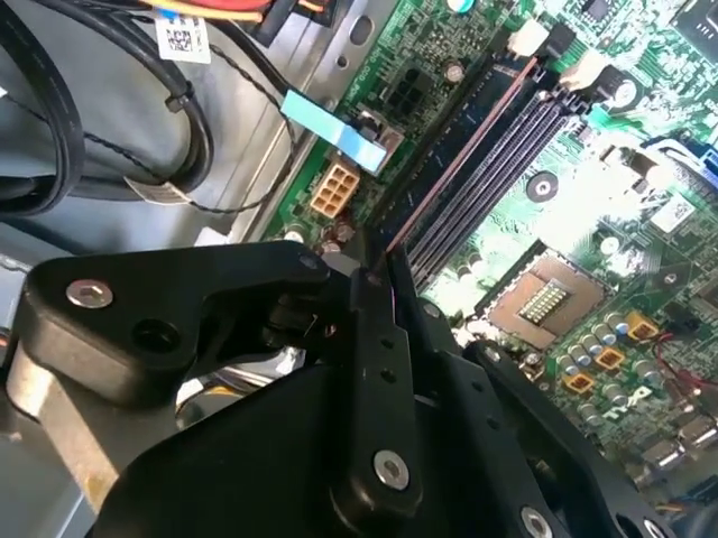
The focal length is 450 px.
Question: Please compare the surface at (450, 358) and the surface at (531, 28) and say which is nearer to the camera.
Answer: surface at (450, 358)

Question: how far away is the surface at (669, 62) from the camera in this shot
Measure in cm.
Answer: 14.4

Question: Say the depth of the surface at (595, 258). Measure in cm.
Answer: 18.2

Question: Checking: how far is the surface at (315, 493) from the surface at (94, 288), in cm?
Answer: 4.7

Question: is the surface at (518, 210) more distant from the lens than the surface at (315, 493)
Answer yes or no.
Answer: Yes

